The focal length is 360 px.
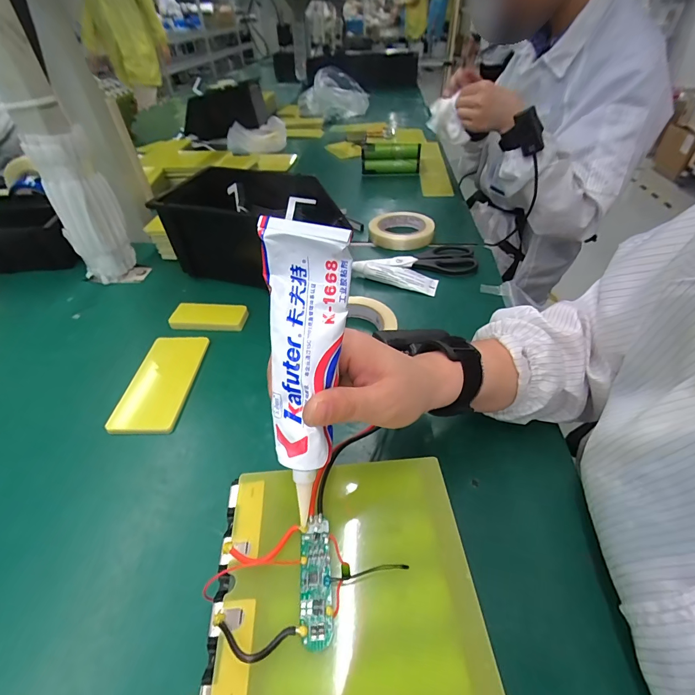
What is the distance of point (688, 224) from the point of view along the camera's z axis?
0.808ft

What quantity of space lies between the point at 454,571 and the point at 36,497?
1.178 feet

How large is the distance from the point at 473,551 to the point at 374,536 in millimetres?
110

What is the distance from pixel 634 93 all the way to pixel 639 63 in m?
0.060

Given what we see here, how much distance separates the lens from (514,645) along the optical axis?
0.245 m

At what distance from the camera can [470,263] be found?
1.839 feet

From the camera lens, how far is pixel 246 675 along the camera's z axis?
18.5 cm

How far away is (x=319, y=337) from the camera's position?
191mm

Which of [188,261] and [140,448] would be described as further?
[188,261]

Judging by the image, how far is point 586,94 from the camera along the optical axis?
0.663 meters

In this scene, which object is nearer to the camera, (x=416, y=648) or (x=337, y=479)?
(x=416, y=648)

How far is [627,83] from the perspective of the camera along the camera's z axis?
1.988 feet

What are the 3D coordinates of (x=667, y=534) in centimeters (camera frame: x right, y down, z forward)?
(18.1, 10.6, 20.7)

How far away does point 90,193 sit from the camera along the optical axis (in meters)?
0.495

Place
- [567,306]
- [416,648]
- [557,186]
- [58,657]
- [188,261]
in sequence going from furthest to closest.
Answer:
[557,186] → [188,261] → [567,306] → [58,657] → [416,648]

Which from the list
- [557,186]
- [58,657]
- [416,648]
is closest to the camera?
[416,648]

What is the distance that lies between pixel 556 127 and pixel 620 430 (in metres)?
0.674

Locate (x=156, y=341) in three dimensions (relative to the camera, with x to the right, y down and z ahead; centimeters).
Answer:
(-24.1, -0.8, 46.0)

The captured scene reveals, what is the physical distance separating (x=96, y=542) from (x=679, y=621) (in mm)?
396

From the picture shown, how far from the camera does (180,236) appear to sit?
0.530m

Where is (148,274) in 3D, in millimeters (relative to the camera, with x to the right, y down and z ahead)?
(-320, -117, 587)

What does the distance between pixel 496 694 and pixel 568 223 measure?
70.4 cm
